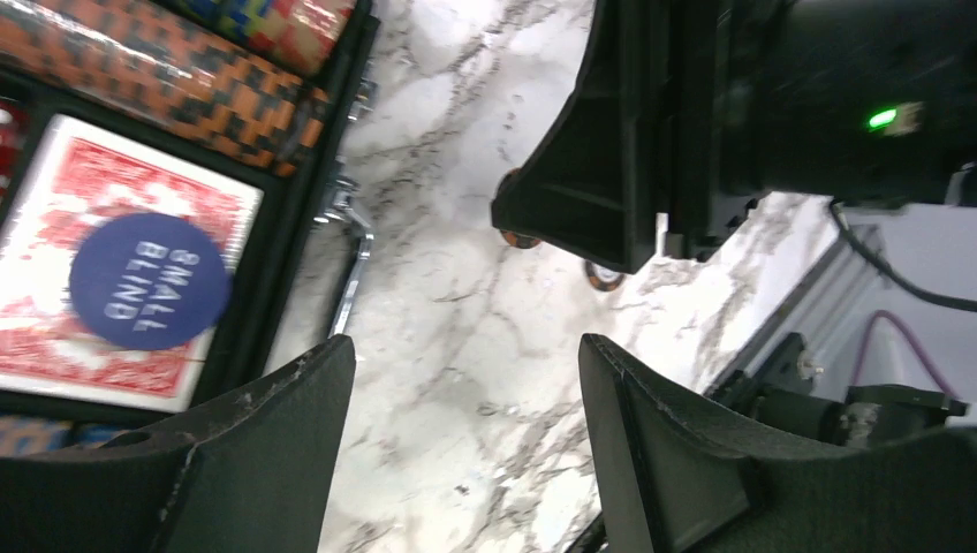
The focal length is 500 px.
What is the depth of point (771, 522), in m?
0.06
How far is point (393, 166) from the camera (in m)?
0.26
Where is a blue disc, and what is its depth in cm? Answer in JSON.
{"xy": [149, 280], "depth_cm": 17.0}
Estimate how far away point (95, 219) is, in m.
0.17
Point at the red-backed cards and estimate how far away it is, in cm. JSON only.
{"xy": [46, 248], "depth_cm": 16.2}
